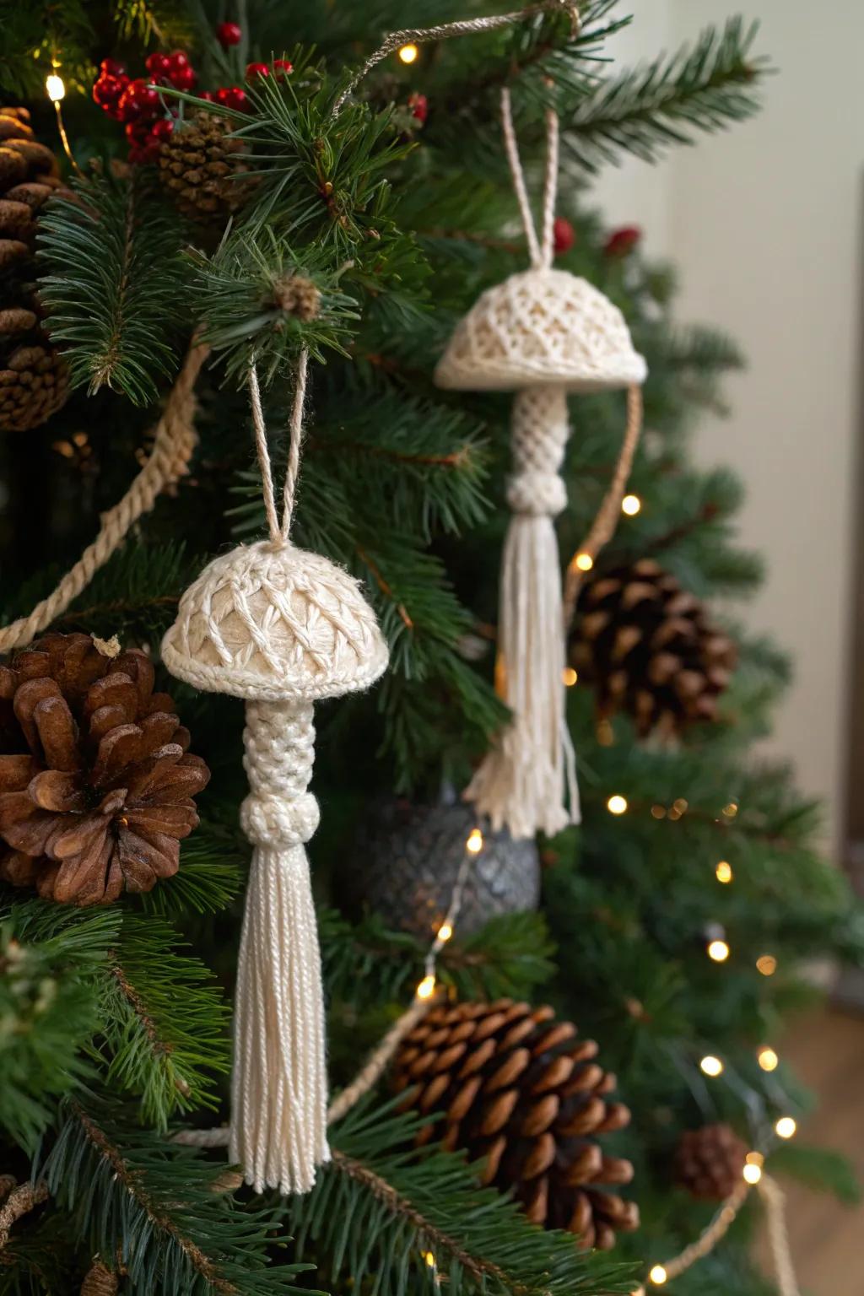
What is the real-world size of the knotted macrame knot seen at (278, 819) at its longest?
0.8 inches
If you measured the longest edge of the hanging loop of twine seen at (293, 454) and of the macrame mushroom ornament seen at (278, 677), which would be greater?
The macrame mushroom ornament
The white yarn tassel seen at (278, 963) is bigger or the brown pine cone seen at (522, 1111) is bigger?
The white yarn tassel
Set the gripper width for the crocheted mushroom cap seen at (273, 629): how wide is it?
2.1 inches
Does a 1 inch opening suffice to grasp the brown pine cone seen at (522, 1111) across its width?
Nope
